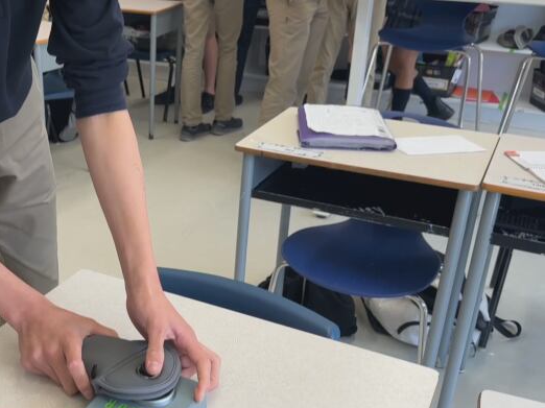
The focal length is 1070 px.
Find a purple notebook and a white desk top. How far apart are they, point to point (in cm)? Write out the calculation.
Purple notebook: at (339, 140), depth ≈ 262.2 cm
White desk top: at (384, 162), depth ≈ 256.0 cm
Difference in the image plane ≈ 11.1 cm
Depth difference = 262.2 - 256.0 = 6.2 cm
Straight-line distance = √(difference in the image plane² + depth difference²) = √(11.1² + 6.2²) = 12.7 cm
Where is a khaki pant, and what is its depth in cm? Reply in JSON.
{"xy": [4, 215], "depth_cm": 210.4}
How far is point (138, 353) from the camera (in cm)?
169.5
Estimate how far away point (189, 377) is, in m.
1.731
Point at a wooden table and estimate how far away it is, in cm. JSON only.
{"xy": [380, 167], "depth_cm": 252.2}
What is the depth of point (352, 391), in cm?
175.6
